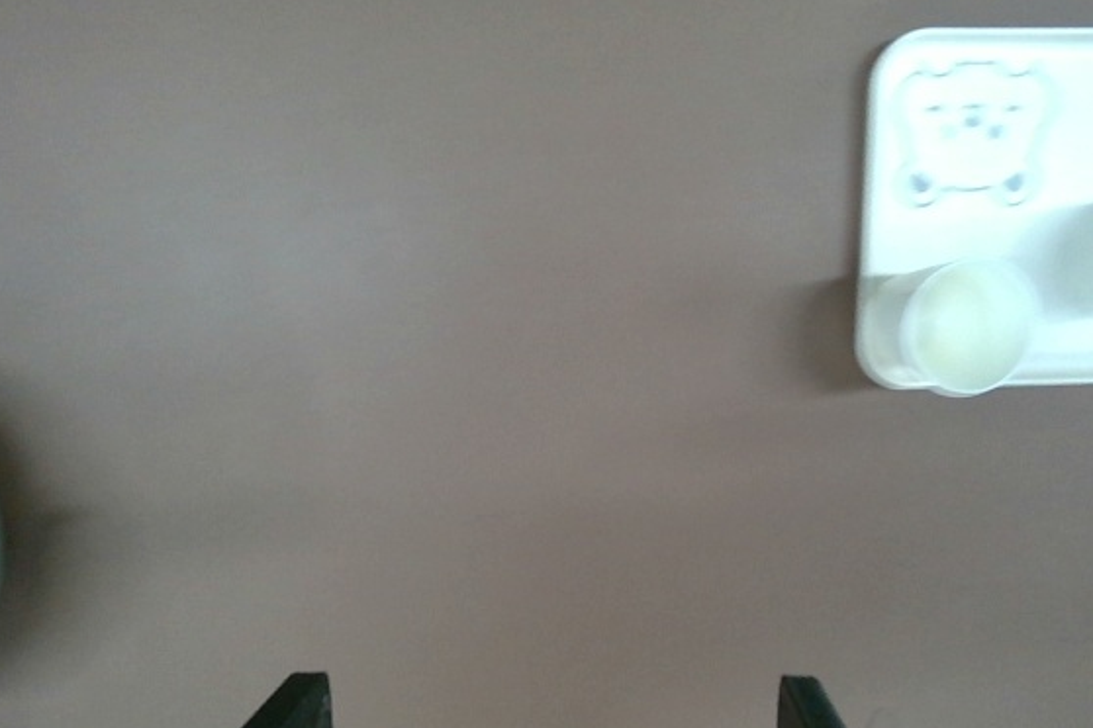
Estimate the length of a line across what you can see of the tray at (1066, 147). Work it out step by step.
True span ≈ 22.5 cm
Edge pixels: (1039, 30), (1039, 384)
Span in pixels = 384 - 30 = 354 px
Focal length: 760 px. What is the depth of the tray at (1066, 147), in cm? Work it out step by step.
Distance from the camera = focal length · true span / span in pixels = 760 · 22.5 / 354 = 48.3 cm
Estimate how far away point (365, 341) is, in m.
0.492
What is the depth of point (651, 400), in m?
0.510
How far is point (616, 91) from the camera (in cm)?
46.7
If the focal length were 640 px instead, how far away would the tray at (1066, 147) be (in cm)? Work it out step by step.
Distance from the camera = focal length · true span / span in pixels = 640 · 22.5 / 354 = 40.7 cm
